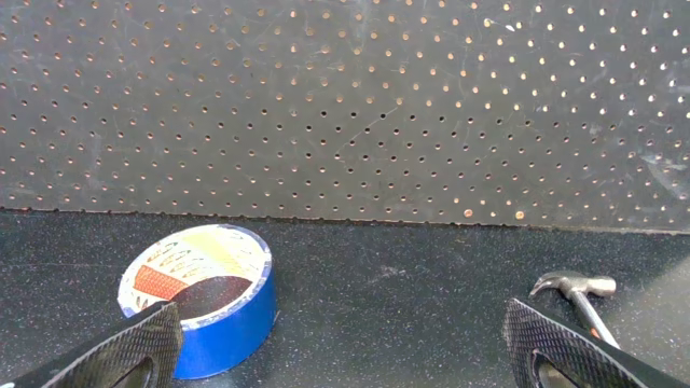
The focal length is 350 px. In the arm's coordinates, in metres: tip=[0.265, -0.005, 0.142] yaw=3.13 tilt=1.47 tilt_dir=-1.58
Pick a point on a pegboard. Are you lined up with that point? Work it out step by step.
Pegboard: pixel (464, 112)
Where the gripper would land if it went straight down: below the image
Gap right in the image ≈ 0.099 m
Gap up in the image ≈ 0.229 m
Image right, in the arm's axes = (cos(yaw), sin(yaw)) = (cos(3.13), sin(3.13)) = (-1.000, 0.012)
Image up, in the arm's axes = (-sin(yaw), cos(yaw)) = (-0.012, -1.000)
Move = gap right × image right + gap up × image up = 0.099 × (-1.000, 0.012) + 0.229 × (-0.012, -1.000) = (-0.102, -0.228) m
Goal = tip + move = (0.265, -0.005) + (-0.102, -0.228) = (0.163, -0.233) m
Length of the move = √((-0.102)² + (-0.228)²) = 0.250 m
Lined up (within 0.02 m)? 0.250 ≥ 0.02, so no
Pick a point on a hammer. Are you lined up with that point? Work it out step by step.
Hammer: pixel (571, 281)
Where the gripper would land if it went straight down: below the image
Gap right in the image ≈ 0.181 m
Gap up in the image ≈ 0.128 m
Image right, in the arm's axes = (cos(yaw), sin(yaw)) = (cos(3.13), sin(3.13)) = (-1.000, 0.012)
Image up, in the arm's axes = (-sin(yaw), cos(yaw)) = (-0.012, -1.000)
Move = gap right × image right + gap up × image up = 0.181 × (-1.000, 0.012) + 0.128 × (-0.012, -1.000) = (-0.183, -0.126) m
Goal = tip + move = (0.265, -0.005) + (-0.183, -0.126) = (0.082, -0.131) m
Length of the move = √((-0.183)² + (-0.126)²) = 0.222 m
Lined up (within 0.02 m)? 0.222 ≥ 0.02, so no
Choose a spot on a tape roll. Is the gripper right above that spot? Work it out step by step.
Tape roll: pixel (205, 269)
Where the gripper would land if it went straight down: below the image
Gap right in the image ≈ -0.103 m
Gap up in the image ≈ 0.126 m
Image right, in the arm's axes = (cos(yaw), sin(yaw)) = (cos(3.13), sin(3.13)) = (-1.000, 0.012)
Image up, in the arm's axes = (-sin(yaw), cos(yaw)) = (-0.012, -1.000)
Move = gap right × image right + gap up × image up = -0.103 × (-1.000, 0.012) + 0.126 × (-0.012, -1.000) = (0.101, -0.127) m
Goal = tip + move = (0.265, -0.005) + (0.101, -0.127) = (0.366, -0.132) m
Length of the move = √(0.101² + (-0.127)²) = 0.162 m
Lined up (within 0.02 m)? 0.162 ≥ 0.02, so no
